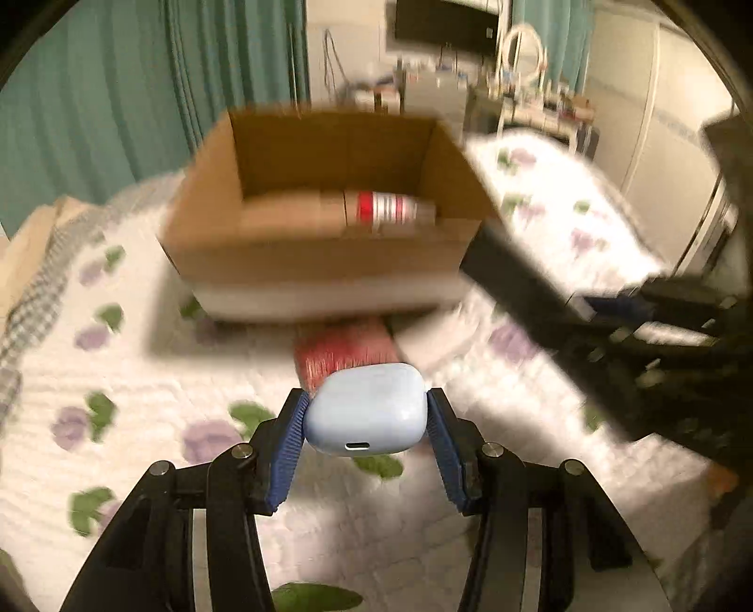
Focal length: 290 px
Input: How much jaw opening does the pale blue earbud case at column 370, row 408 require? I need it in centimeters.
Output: around 4.7 cm
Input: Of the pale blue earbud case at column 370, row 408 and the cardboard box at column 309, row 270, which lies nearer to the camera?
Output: the pale blue earbud case
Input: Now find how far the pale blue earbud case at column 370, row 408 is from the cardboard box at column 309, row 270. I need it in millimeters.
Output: around 94 mm
